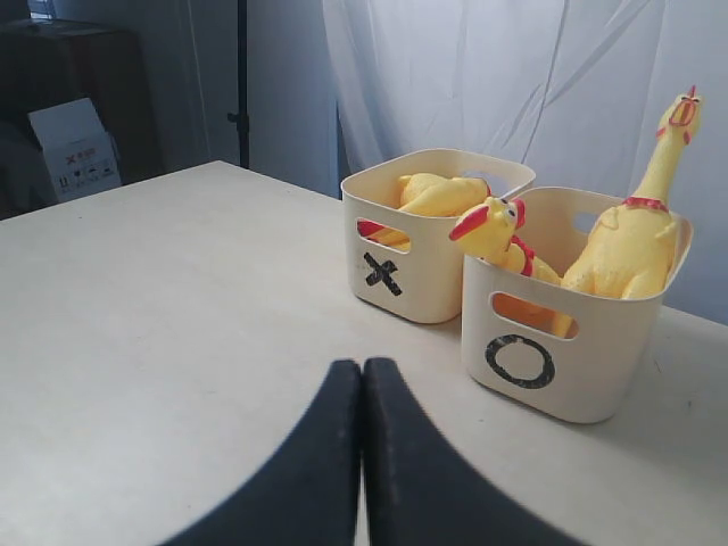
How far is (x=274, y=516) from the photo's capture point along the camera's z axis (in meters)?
0.06

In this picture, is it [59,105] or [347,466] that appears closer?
[347,466]

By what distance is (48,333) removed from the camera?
2.117 ft

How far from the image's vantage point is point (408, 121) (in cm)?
108.5

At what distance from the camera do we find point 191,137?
1.83 metres

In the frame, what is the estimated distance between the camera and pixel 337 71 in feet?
4.01

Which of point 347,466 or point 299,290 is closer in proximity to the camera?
point 347,466

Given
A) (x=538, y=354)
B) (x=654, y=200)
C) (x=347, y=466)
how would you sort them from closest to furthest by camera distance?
1. (x=347, y=466)
2. (x=538, y=354)
3. (x=654, y=200)

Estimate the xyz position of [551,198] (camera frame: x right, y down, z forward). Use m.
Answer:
(0.231, -0.061, 0.687)

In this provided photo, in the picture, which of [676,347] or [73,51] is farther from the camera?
[73,51]

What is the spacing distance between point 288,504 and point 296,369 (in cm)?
53.7

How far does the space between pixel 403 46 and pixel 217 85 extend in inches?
30.99

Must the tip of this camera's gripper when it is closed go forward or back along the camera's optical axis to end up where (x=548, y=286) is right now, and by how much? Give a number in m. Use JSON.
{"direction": "forward", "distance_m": 0.351}

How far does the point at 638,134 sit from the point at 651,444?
18.38 inches

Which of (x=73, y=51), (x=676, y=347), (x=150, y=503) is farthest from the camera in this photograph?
(x=73, y=51)

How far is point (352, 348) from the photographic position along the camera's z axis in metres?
0.63

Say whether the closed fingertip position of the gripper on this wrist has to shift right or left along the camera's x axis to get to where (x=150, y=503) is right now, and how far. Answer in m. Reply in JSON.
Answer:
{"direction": "left", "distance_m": 0.168}

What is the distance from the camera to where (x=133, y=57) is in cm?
180.2

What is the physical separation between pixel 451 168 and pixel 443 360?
1.066ft

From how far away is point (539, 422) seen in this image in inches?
20.85

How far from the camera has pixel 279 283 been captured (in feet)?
2.46

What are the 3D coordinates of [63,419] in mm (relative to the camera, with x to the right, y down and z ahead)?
(-278, 159, 526)

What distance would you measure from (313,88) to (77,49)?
2.601 ft

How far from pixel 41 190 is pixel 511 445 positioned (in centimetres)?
169.9

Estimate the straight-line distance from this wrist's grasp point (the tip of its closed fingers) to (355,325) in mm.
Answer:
549

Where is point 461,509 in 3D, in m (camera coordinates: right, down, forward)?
(0.011, 0.030, 0.065)

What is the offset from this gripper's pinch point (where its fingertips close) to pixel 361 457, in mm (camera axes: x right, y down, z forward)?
(-2, 3, -21)
